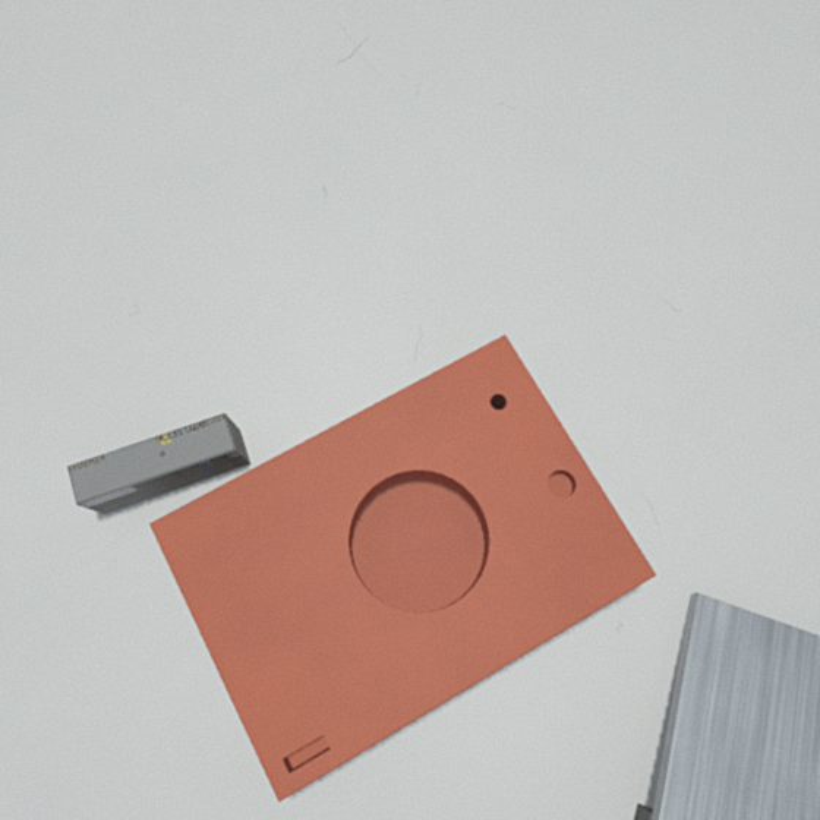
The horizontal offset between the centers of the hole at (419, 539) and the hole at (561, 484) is 6 centimetres.
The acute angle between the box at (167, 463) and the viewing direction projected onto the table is 69°.
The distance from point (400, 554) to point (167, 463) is 10 centimetres.
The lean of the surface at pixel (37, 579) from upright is 90°.
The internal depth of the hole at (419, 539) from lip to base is 2 centimetres.
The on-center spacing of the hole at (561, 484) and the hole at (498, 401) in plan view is 4 centimetres.
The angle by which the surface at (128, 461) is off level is 0°.
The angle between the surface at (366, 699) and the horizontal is 0°.
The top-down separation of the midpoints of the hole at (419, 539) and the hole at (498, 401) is 6 centimetres.
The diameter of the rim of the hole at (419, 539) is 5 centimetres.
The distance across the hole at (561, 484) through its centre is 1 centimetre.
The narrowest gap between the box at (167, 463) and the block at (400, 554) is 1 centimetre.
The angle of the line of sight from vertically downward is 15°.
